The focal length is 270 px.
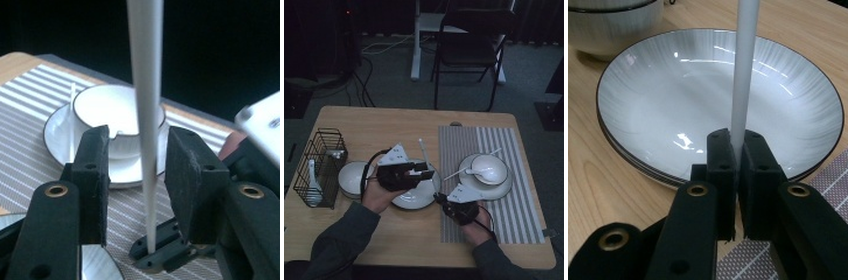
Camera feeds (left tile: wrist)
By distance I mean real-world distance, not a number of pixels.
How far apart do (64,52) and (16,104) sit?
1.220 meters

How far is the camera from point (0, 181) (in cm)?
30.1

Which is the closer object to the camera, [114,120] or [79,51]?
[114,120]

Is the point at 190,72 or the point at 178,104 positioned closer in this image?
the point at 190,72

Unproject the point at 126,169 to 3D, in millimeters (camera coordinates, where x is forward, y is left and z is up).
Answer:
(344, 18, -38)

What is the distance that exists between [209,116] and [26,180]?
119.5 cm

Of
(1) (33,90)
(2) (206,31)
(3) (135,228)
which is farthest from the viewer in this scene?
(2) (206,31)

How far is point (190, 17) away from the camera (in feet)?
3.820

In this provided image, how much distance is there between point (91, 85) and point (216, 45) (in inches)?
33.59

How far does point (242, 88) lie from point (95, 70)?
0.779 metres

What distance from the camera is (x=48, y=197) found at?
6.6 centimetres

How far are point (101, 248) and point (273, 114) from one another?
0.166 metres

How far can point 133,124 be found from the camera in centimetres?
37.8

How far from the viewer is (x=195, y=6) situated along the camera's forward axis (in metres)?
1.134

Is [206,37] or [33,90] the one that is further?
[206,37]

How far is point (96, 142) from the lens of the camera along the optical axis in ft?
0.304

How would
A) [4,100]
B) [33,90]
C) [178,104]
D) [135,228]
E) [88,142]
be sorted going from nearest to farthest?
[88,142], [135,228], [4,100], [33,90], [178,104]

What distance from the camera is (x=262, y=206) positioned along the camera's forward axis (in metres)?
0.069

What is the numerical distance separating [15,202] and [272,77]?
3.874 feet

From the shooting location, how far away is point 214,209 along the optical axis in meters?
0.079

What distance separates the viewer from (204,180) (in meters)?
0.076

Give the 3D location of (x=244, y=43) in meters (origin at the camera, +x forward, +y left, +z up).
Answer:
(1.147, -0.427, 0.396)

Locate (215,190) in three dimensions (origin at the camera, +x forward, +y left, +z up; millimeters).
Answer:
(77, -21, -14)
